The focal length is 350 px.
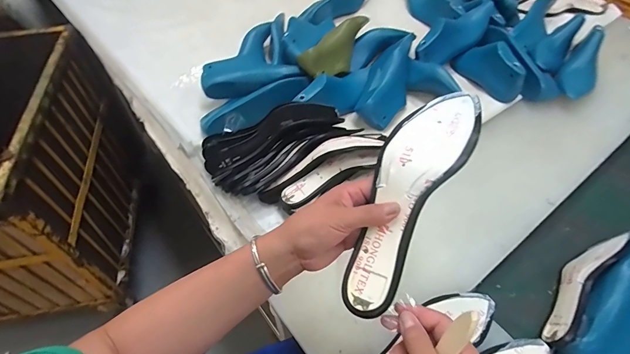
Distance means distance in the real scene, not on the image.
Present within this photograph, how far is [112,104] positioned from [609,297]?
152.0 centimetres

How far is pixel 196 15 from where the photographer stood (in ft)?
3.973

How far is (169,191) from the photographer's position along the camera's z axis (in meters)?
1.727

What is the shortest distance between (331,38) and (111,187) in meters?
1.030

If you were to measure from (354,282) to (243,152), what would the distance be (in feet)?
1.397

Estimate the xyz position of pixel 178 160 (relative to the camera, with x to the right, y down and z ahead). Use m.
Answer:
(-0.292, -0.036, 0.756)

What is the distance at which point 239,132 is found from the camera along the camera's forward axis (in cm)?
71.8

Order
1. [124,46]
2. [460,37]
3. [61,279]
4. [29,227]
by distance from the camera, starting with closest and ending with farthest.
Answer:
[29,227] → [460,37] → [61,279] → [124,46]

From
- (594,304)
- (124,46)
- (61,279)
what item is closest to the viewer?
(594,304)

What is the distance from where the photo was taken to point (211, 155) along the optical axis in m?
0.693

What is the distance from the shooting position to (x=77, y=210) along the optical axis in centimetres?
101.8

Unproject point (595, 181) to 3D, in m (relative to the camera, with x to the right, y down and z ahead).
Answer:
(0.590, 0.009, 0.744)

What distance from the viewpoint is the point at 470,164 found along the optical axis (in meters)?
0.656

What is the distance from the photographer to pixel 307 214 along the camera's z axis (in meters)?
0.353

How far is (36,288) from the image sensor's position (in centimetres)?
105.4

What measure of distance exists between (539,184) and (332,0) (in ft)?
2.469

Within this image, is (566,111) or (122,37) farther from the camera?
(122,37)

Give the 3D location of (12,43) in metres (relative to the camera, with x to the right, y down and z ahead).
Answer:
(-1.155, -0.510, 1.354)

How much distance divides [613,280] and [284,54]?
764 millimetres

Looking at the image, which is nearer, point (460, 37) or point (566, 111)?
point (566, 111)

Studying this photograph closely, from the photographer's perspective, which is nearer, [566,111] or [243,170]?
[243,170]

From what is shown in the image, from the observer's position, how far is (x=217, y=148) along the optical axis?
69.6 cm

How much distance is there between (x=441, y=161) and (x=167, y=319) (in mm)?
310
